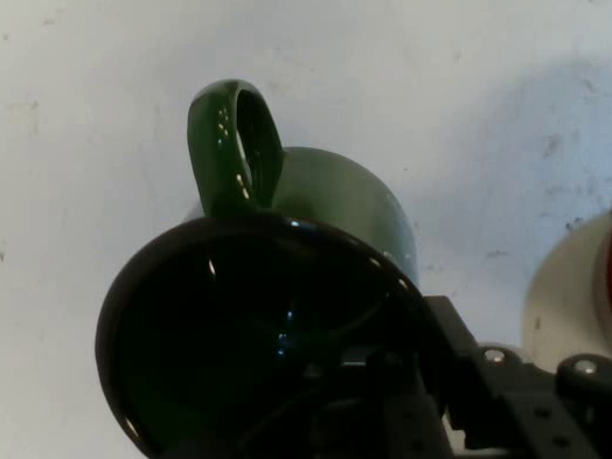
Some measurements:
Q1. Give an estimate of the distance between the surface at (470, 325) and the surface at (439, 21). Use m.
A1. 0.131 m

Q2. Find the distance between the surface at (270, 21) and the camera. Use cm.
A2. 32.8 cm

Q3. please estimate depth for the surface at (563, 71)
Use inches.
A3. 11.5 in

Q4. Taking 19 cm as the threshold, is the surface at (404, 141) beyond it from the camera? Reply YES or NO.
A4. YES

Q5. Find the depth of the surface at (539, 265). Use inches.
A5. 11.2 in

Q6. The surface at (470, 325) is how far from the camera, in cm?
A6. 29.0 cm

